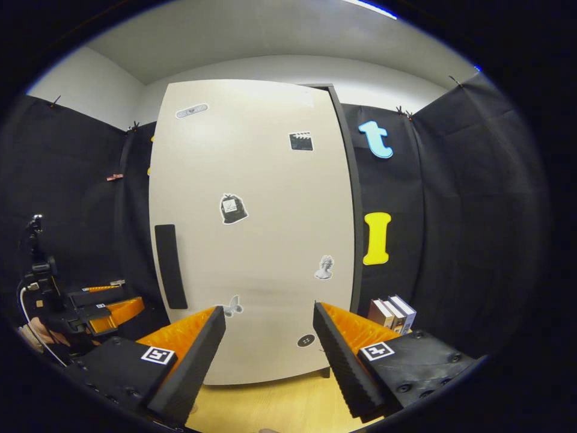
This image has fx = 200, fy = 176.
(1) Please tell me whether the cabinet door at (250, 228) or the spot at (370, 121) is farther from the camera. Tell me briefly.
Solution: The spot at (370, 121), it's more distant.
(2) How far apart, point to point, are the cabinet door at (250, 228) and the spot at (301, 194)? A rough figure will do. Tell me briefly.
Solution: Around 11 cm.
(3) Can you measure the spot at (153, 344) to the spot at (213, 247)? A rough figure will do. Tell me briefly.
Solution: About 23 cm apart.
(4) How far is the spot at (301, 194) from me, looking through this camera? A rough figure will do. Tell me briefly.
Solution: Maybe 33 cm.
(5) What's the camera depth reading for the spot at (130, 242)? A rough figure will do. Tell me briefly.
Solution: That's 83 cm.
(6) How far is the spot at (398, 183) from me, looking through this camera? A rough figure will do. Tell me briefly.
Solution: Its depth is about 98 cm.
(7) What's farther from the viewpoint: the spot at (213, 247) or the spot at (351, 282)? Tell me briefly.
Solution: It would be the spot at (351, 282).
